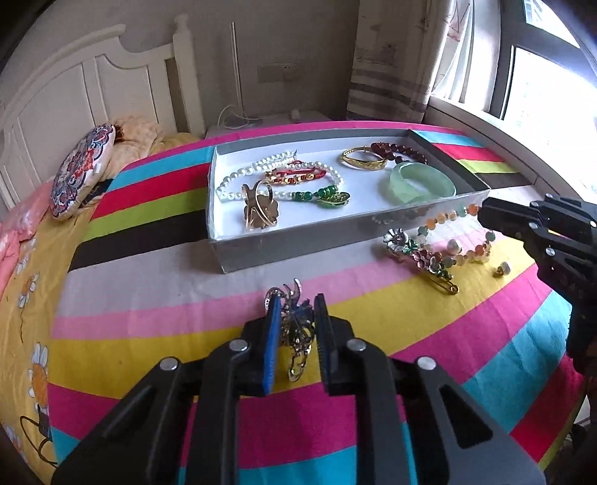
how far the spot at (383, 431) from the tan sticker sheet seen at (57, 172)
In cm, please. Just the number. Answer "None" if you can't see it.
None
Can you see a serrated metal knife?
No
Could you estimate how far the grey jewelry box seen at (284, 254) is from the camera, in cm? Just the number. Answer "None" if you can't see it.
16.6
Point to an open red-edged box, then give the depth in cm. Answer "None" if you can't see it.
None
